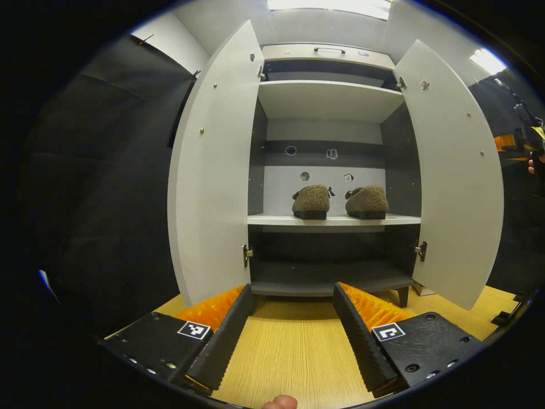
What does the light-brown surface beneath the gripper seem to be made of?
Wood or wood-look laminate
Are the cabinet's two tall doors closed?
No, they're open
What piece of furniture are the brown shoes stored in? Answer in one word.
Cabinet
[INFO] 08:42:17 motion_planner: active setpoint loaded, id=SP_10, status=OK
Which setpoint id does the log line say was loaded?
The log line says the loaded setpoint id was SP_10.
What depth would a depth sensor at the camera report for the tall pale-grey shoe cabinet at column 331, row 102 (metres)?
About 0.482 m.
